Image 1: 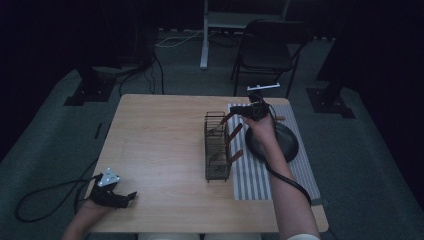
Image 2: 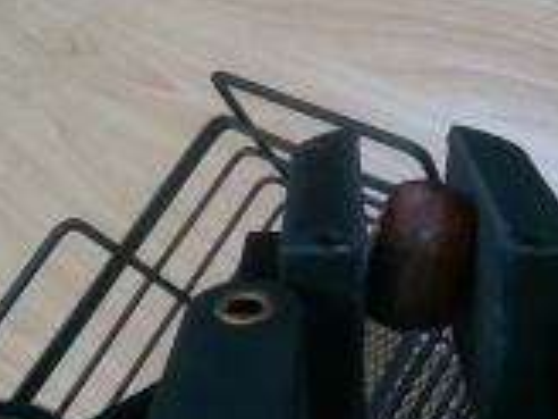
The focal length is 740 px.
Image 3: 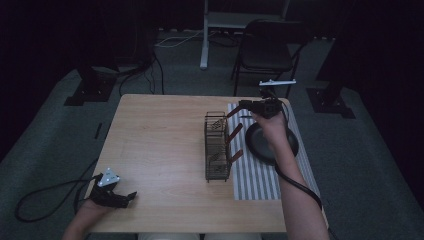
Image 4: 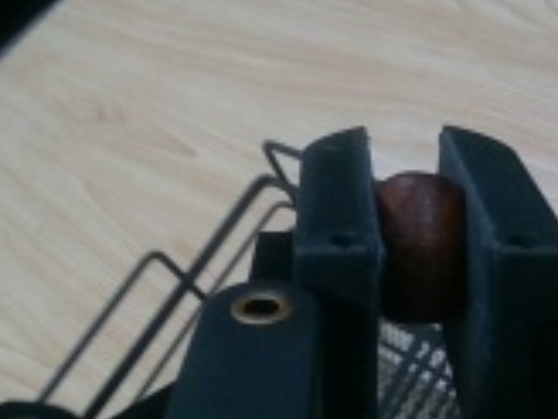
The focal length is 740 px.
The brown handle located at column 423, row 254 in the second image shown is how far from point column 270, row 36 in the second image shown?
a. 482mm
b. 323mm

b.

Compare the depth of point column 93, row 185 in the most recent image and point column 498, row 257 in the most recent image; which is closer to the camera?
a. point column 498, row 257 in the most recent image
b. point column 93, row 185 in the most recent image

a.

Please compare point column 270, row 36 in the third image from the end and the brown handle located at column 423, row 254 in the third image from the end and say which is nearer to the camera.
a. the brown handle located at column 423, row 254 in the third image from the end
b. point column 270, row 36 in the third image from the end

a.

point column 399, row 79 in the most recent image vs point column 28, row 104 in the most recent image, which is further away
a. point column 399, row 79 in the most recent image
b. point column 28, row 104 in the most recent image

b.

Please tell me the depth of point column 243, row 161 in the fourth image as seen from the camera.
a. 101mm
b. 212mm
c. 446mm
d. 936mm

c.

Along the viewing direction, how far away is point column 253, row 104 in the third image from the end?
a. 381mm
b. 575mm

a.

